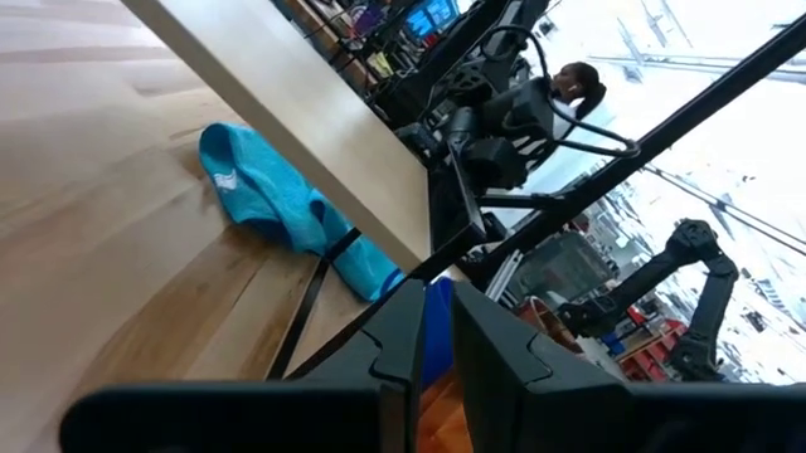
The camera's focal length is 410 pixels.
Distance between end-effector fingertips and the light-blue cloth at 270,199?
=> Approx. 0.300 meters.
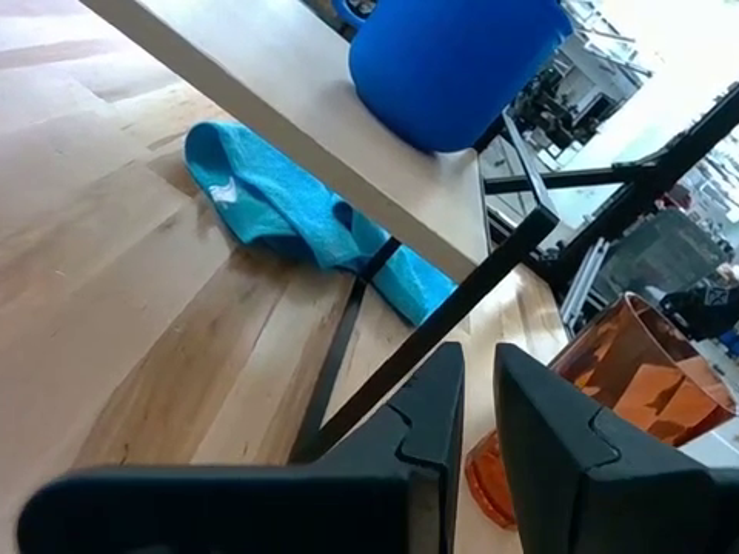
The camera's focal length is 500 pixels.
Distance between end-effector fingertips and the blue cloth at 280,213?
=> Approx. 0.295 meters.
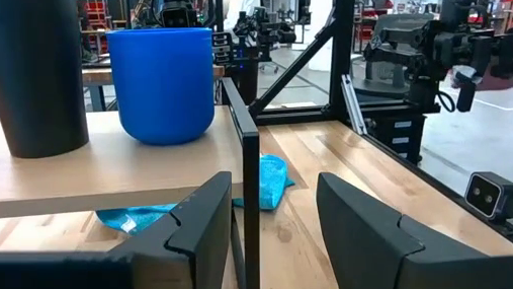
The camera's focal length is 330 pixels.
Distance between end-effector fingertips and the black cup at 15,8?
=> Approx. 0.219 meters.
